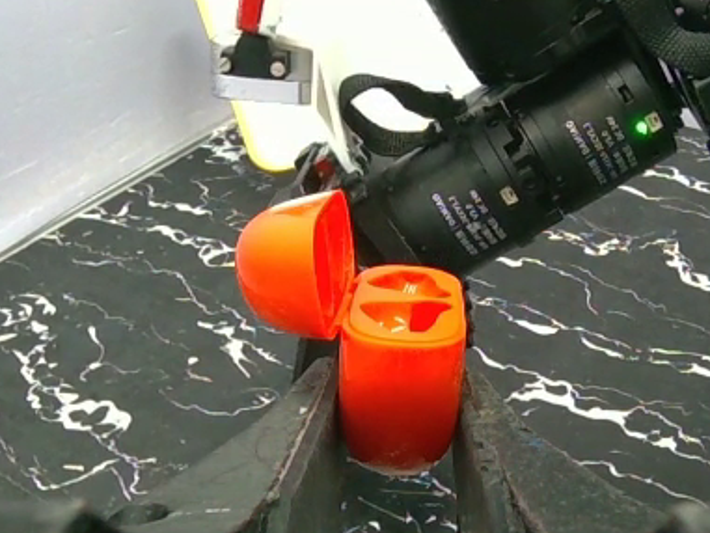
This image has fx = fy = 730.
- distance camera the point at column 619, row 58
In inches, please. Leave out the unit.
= 10.0
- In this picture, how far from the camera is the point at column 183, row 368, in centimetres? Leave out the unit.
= 43.6
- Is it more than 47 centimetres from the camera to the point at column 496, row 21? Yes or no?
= no
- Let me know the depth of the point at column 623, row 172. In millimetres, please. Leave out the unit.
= 268
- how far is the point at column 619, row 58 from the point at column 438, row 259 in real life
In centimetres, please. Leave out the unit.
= 9.9
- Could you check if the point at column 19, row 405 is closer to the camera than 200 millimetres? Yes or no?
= no
